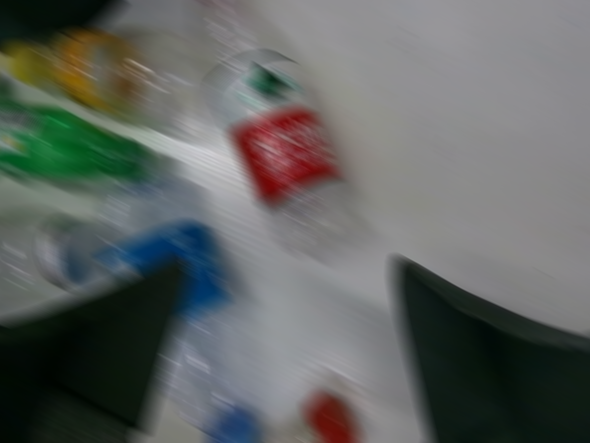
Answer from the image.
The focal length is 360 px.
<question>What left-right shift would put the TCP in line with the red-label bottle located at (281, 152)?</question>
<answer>Left by 0.8 cm.</answer>
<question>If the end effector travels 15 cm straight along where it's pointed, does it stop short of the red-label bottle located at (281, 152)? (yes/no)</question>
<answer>No.</answer>
